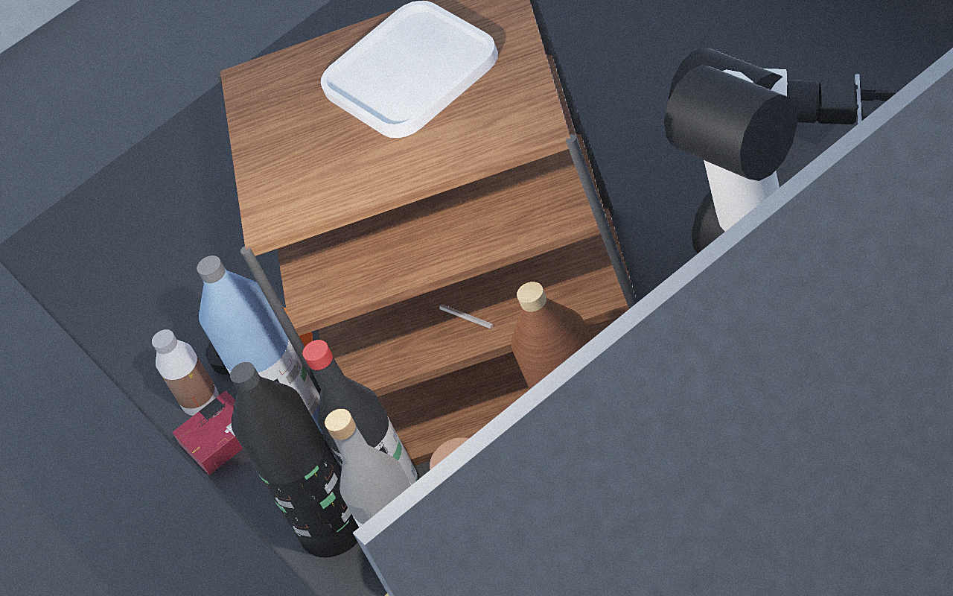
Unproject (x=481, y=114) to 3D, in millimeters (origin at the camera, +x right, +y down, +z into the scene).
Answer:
(5, -206, 2576)

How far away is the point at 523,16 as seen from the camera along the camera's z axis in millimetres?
2664

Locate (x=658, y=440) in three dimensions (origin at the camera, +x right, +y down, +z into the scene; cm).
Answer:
(17.8, 14.0, 225.4)

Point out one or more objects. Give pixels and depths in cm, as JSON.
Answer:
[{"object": "bottle", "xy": [292, 461], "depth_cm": 266.3}]

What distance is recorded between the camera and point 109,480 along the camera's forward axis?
13.371 feet

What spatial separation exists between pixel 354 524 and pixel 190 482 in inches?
50.51

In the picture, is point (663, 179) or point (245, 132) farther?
point (663, 179)

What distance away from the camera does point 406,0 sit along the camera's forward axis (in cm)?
344.6

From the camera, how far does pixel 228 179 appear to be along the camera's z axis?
330.1cm

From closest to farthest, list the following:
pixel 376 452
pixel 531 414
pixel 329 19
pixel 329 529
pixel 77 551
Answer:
1. pixel 531 414
2. pixel 376 452
3. pixel 329 529
4. pixel 329 19
5. pixel 77 551

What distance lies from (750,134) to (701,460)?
0.43 m

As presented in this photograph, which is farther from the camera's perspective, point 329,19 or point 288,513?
point 329,19

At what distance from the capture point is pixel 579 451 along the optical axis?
7.181 feet

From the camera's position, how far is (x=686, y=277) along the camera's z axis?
7.102ft

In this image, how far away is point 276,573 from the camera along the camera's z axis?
3829 mm

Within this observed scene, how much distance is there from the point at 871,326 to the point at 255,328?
78.1 centimetres

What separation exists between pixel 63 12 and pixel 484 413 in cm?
246.5

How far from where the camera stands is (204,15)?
486.4cm
